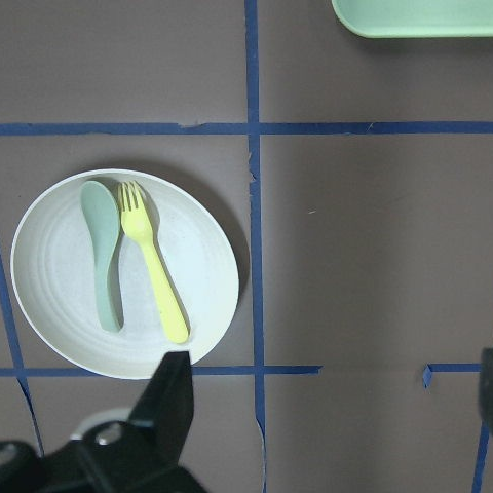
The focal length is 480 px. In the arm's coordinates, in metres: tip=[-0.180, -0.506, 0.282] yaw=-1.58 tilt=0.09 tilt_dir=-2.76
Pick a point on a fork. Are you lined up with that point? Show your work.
Fork: pixel (135, 221)
Where the gripper would land: (308, 198)
Error right in the picture ≈ -0.149 m
Error up in the picture ≈ -0.013 m
Picture right, in the arm's axes = (cos(yaw), sin(yaw)) = (cos(-1.58), sin(-1.58)) = (-0.009, -1.000)
Picture up, in the arm's axes = (-sin(yaw), cos(yaw)) = (1.000, -0.009)
Move = error right × picture right + error up × picture up = -0.149 × (-0.009, -1.000) + (-0.013) × (1.000, -0.009) = (-0.012, 0.149) m
Target = tip + move = (-0.180, -0.506) + (-0.012, 0.149) = (-0.192, -0.357) m
Length of the move = √((-0.012)² + 0.149²) = 0.149 m
Lined up (within 0.02 m)? 0.149 ≥ 0.02, so no
